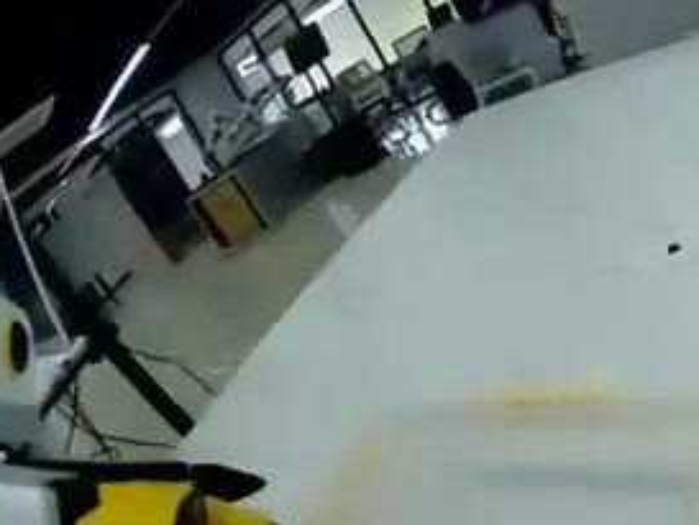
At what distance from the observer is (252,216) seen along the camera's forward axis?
4.594 m

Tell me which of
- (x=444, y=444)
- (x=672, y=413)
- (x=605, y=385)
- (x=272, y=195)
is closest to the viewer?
(x=672, y=413)

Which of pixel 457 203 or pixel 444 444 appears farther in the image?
pixel 457 203

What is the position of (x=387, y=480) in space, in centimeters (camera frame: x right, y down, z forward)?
(1.9, 14.5, 34.3)

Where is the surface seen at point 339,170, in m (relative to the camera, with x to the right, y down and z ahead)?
(-0.103, -0.793, 4.683)

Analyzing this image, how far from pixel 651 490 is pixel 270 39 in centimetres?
539.0

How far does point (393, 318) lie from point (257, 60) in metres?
5.016

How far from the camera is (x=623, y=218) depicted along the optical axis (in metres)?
0.413

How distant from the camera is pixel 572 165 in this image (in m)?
0.567

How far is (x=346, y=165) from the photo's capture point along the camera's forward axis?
4597 millimetres

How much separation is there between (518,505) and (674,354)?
0.415 feet

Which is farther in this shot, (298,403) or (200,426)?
(200,426)

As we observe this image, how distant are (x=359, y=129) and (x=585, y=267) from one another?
4115 millimetres

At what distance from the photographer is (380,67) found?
4544 mm

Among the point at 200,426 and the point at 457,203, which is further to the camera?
the point at 457,203

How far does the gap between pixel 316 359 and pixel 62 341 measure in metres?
0.358

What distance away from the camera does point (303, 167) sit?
4.684 meters

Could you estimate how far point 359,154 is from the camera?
4.480 m

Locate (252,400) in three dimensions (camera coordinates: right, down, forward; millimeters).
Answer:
(-111, 147, 570)

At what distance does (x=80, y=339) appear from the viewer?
2.070ft

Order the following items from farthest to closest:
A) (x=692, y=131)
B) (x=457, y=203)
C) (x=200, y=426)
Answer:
(x=457, y=203)
(x=200, y=426)
(x=692, y=131)

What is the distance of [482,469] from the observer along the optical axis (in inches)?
11.71

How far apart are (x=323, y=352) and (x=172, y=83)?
17.598 feet
